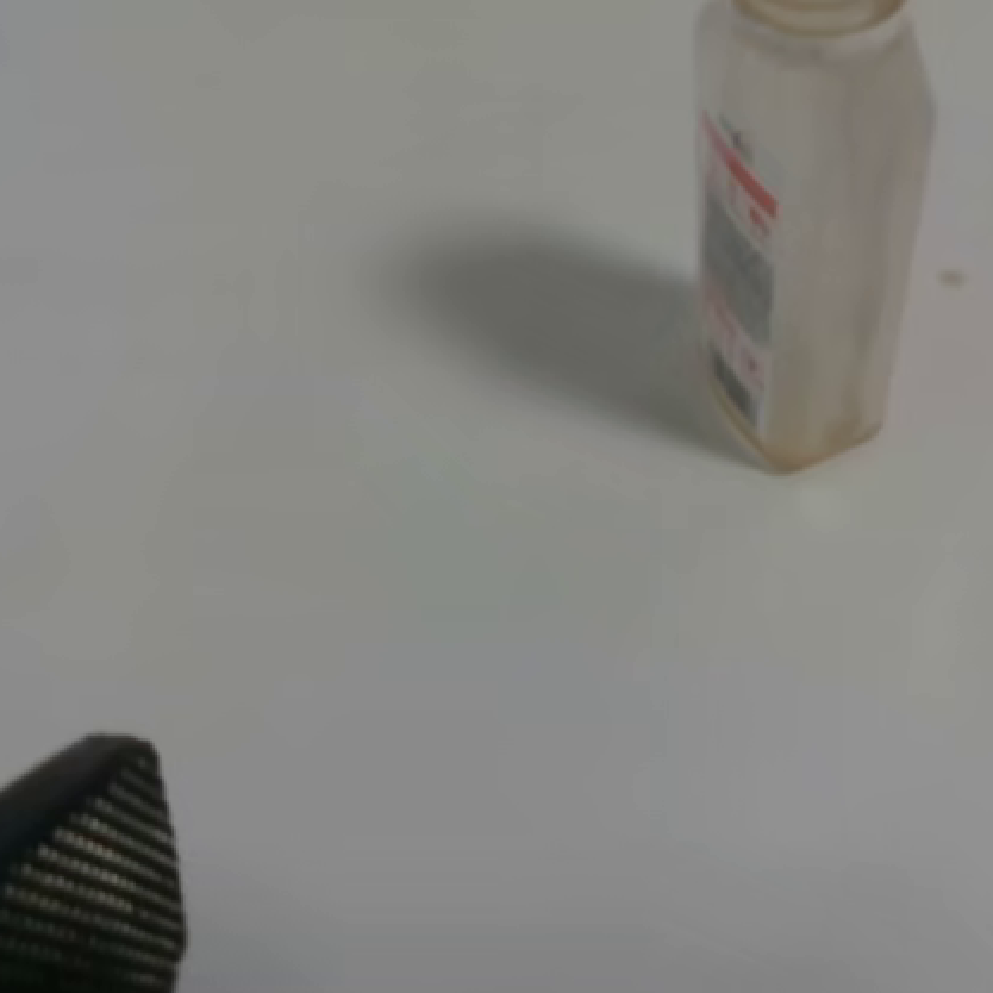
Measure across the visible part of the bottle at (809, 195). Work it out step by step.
Actual size ~ 4.9 cm
Endpoints: (703, 195), (922, 195)
Size in the image = 922 - 703 = 219 px
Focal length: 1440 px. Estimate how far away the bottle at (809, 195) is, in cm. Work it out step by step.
Distance = focal length * actual size / size in the image = 1440 * 4.9 / 219 = 32.2 cm
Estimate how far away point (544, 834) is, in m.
0.325
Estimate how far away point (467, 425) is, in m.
0.402
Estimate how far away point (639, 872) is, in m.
0.319
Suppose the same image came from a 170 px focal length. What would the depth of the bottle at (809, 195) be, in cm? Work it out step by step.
Distance = focal length * actual size / size in the image = 170 * 4.9 / 219 = 3.8 cm
